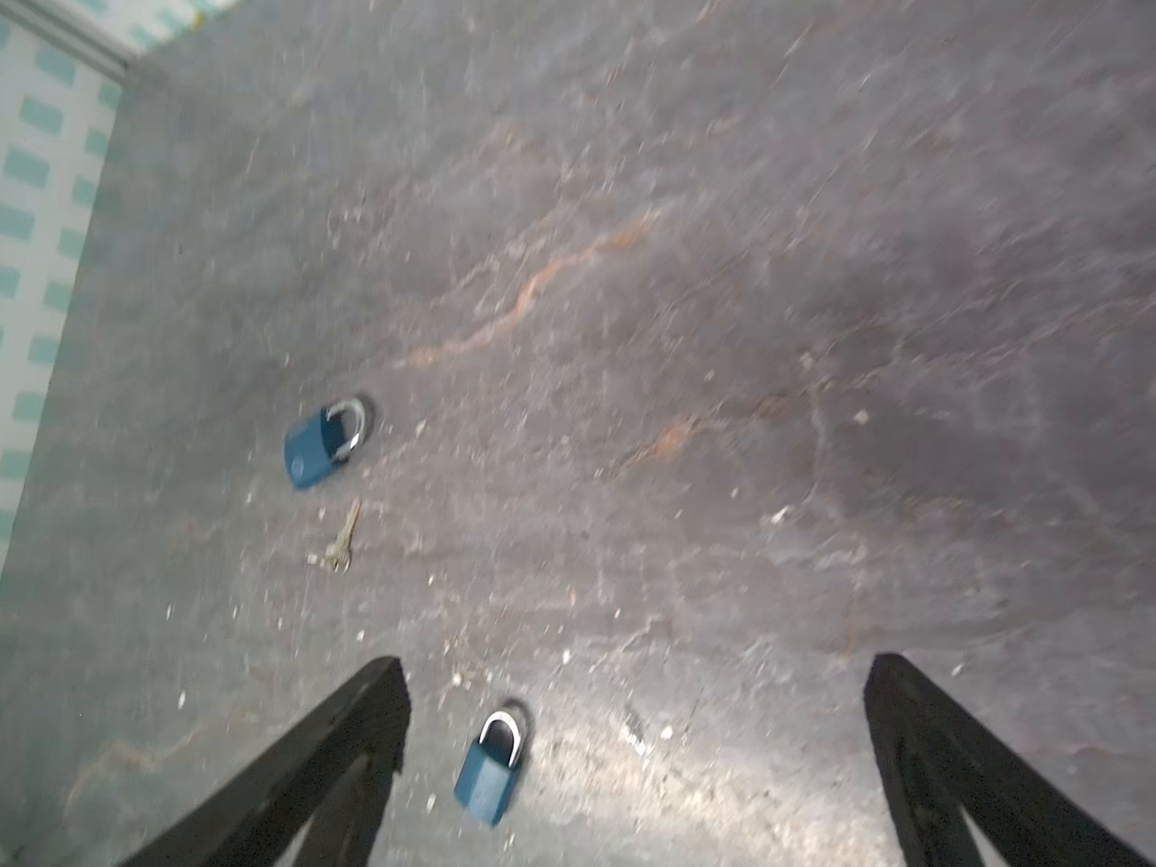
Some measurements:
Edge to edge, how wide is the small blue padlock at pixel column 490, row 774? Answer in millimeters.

25 mm

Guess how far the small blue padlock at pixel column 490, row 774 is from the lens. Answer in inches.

8.5 in

